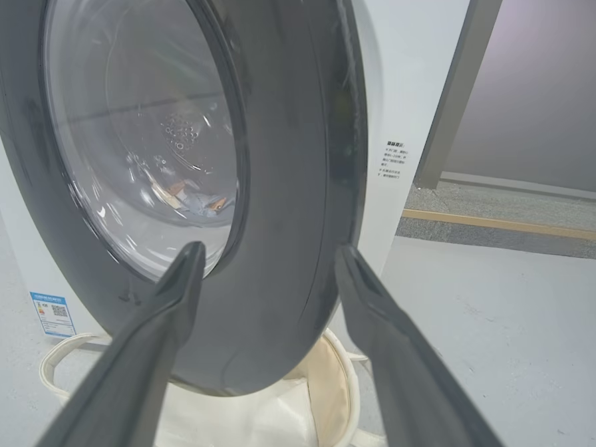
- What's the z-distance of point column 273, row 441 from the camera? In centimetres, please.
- 46.7 centimetres.
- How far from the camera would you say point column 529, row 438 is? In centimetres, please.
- 61.6 centimetres.
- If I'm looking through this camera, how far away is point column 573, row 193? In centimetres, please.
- 153.6 centimetres.
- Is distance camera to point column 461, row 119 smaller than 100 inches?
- Yes.
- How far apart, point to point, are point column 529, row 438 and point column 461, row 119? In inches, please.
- 43.9 inches.
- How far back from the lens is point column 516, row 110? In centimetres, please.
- 133.9 centimetres.
